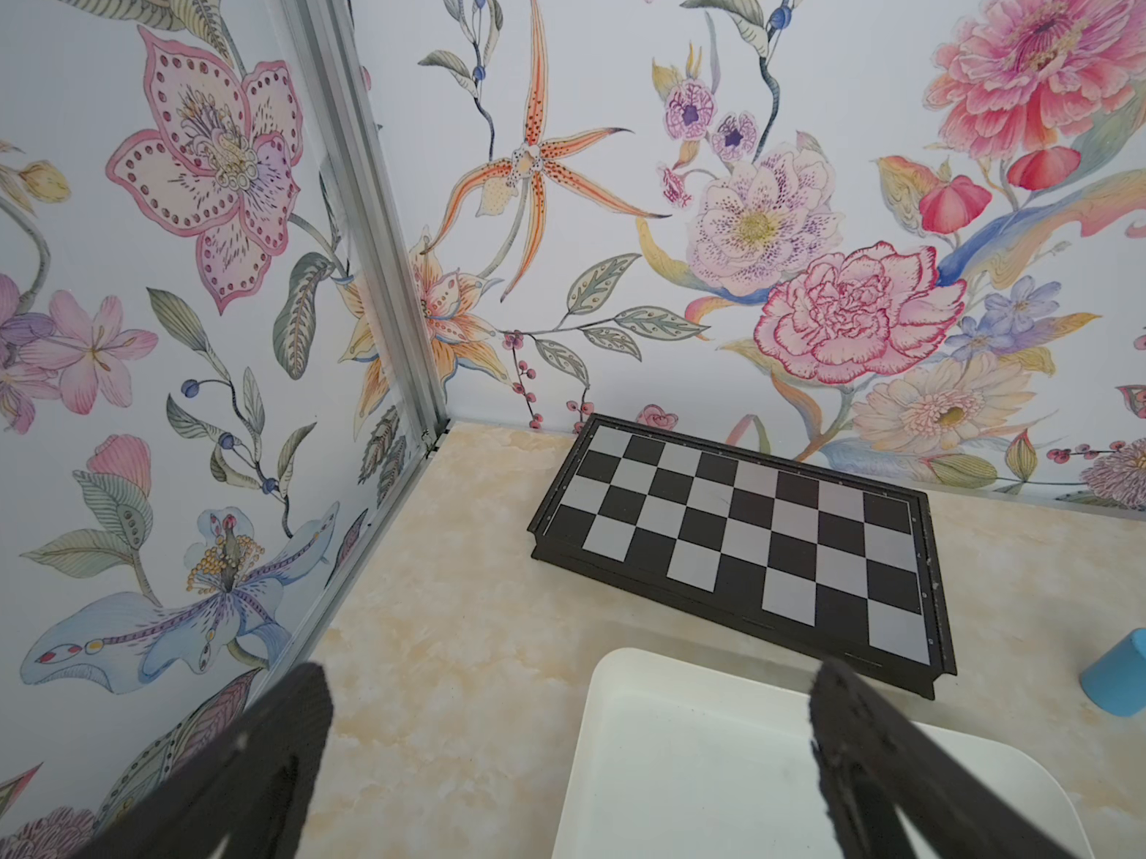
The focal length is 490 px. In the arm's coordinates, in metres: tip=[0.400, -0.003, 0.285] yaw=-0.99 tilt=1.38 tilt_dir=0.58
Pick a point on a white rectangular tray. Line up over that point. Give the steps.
White rectangular tray: at (696, 750)
Spot straight below the gripper: below the image
Error right in the image ≈ 0.071 m
Error up in the image ≈ 0.084 m
Image right, in the arm's axes = (cos(yaw), sin(yaw)) = (cos(-0.99), sin(-0.99)) = (0.549, -0.836)
Image up, in the arm's axes = (-sin(yaw), cos(yaw)) = (0.836, 0.549)
Move = error right * image right + error up * image up = 0.071 * (0.549, -0.836) + 0.084 * (0.836, 0.549) = (0.109, -0.013) m
New position = tip + move = (0.400, -0.003) + (0.109, -0.013) = (0.509, -0.016) m
Length of the move = sqrt(0.109^2 + (-0.013)^2) = 0.110 m
Already lined up (within 0.02 m)? 0.110 >= 0.02, so no
